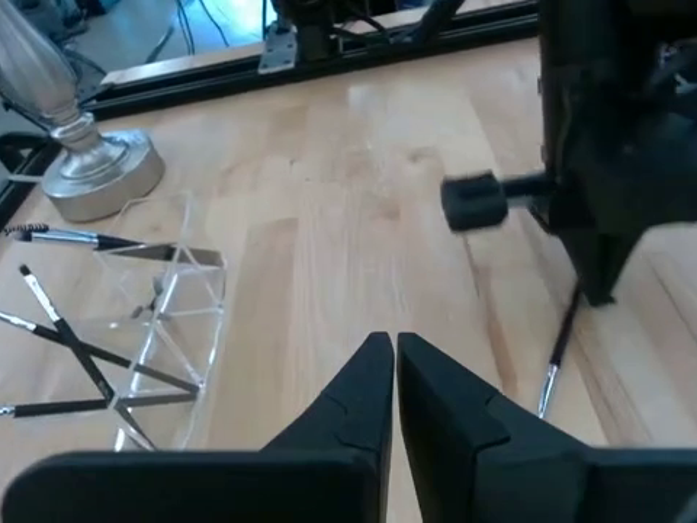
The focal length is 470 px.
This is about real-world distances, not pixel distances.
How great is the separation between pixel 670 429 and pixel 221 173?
0.450 metres

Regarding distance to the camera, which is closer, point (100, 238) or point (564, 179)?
point (564, 179)

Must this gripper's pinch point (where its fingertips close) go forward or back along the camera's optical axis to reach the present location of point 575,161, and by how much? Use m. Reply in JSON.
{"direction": "forward", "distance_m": 0.128}

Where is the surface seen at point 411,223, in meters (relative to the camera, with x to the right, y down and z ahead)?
(0.054, -0.033, 0.405)

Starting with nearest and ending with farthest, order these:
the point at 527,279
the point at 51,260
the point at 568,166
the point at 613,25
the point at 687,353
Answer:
the point at 613,25, the point at 568,166, the point at 687,353, the point at 527,279, the point at 51,260

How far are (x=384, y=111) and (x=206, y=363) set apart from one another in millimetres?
351

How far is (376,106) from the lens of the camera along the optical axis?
1.820ft

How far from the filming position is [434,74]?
1.911ft

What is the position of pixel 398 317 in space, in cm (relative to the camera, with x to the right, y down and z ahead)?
(3.6, 4.0, 33.9)

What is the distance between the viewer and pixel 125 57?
3.235 m

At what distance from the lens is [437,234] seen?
1.279 feet

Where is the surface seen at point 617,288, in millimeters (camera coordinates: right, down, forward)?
(185, 18, 322)

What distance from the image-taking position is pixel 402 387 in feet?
0.295

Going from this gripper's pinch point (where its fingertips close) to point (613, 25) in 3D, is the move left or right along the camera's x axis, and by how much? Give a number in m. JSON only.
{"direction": "right", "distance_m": 0.108}

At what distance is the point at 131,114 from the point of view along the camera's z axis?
66.8 cm

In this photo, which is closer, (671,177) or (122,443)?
(671,177)

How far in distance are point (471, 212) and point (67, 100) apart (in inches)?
16.27

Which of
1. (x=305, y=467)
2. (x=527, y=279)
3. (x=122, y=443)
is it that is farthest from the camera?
(x=527, y=279)

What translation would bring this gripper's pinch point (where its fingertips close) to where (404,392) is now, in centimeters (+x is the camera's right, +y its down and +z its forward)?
(0.2, 0.5, -2.0)

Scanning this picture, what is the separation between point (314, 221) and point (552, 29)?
0.252m

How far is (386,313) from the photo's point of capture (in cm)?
34.4

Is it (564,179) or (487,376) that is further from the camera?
(487,376)

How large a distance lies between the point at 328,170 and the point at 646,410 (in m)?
0.338

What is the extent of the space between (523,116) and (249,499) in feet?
1.688

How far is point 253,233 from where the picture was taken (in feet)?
1.428

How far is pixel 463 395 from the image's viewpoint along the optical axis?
7.3 cm

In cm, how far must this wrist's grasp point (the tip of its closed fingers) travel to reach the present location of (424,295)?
24.4
